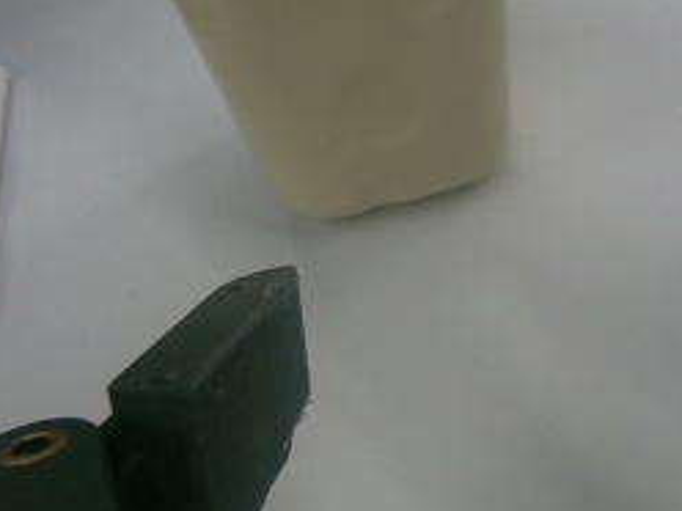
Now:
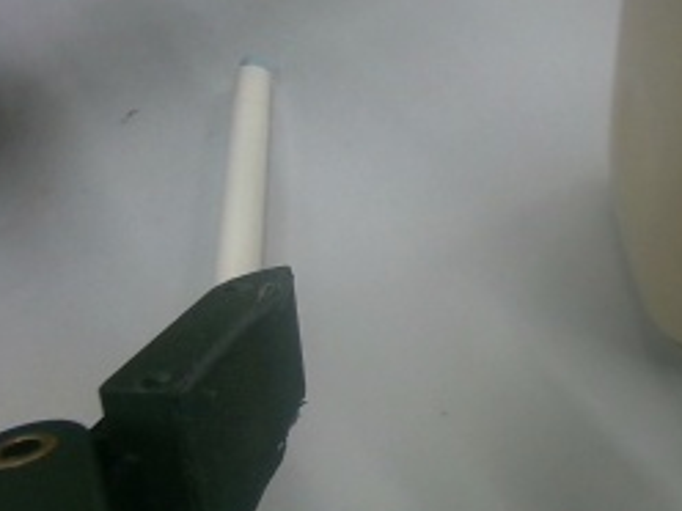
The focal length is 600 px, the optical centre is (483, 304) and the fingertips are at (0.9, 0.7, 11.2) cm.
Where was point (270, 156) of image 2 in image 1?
[6, 134]
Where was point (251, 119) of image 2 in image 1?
out of view
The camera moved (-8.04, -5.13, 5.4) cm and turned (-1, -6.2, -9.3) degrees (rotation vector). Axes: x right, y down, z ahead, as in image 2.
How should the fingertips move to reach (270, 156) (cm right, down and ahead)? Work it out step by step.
In image 1: (6, 134)
Lens distortion: small
Without the rotation = (6, 134) rotated by (1, 6.2, 9.3) degrees = (133, 70)
Shift in x = 133 - 270 = -137 px
Pixels from centre = 133 - 483 = -350 px
Depth = (focal length * move right - pixels from centre * move ahead) / shift = (600 * (-8.04) - (-350) * 5.4) / (-137) = (-4824 - (-1890)) / (-137) = -2934 / (-137) = 21.4 cm
Right of the camera = (x - centre x) * depth / focal length = (270 - 483) * 21.4 / 600 = -7.6 cm
Down from the camera = (y - centre y) * depth / focal length = (156 - 304) * 21.4 / 600 = -5.3 cm
Offset = (right, down, depth) - fingertips = (-7.6, -5.3, 21.4) - (0.9, 0.7, 11.2) = (-8.5, -6.0, 10.2) cm
Would the fingertips close on that exact spot? no
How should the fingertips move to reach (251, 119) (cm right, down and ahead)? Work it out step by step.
In image 1: out of view, so can't triangulate
Depth ~ 20.4 cm
Right of the camera = (x - centre x) * depth / focal length = (251 - 483) * 20.4 / 600 = -7.9 cm
Down from the camera = (y - centre y) * depth / focal length = (119 - 304) * 20.4 / 600 = -6.3 cm
Offset = (right, down, depth) - fingertips = (-7.9, -6.3, 20.4) - (0.9, 0.7, 11.2) = (-8.8, -7.0, 9.2) cm
Would the fingertips close on that exact spot? no
